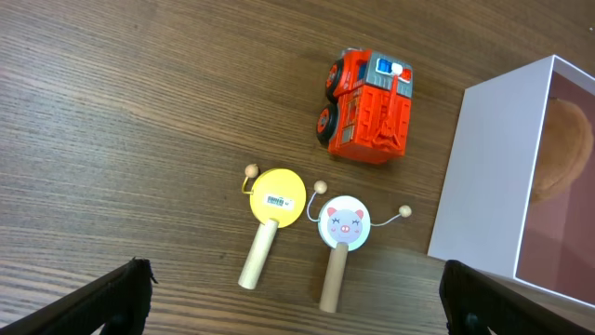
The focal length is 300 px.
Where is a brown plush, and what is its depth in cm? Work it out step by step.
Pixel: (567, 135)
Edge pixels: (557, 194), (574, 103)
Span in pixels = √((574 - 557)² + (194 - 103)²) = 93 px
Actual span ≈ 8.7 cm
Distance from the camera = focal length · actual span / span in pixels = 300 · 8.7 / 93 = 28.1 cm
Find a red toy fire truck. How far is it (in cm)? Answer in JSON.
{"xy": [363, 126], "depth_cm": 22.4}
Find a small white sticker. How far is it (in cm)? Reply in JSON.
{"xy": [275, 200], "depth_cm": 25.1}
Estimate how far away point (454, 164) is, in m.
0.317
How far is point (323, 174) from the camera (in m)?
0.283
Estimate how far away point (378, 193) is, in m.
0.298
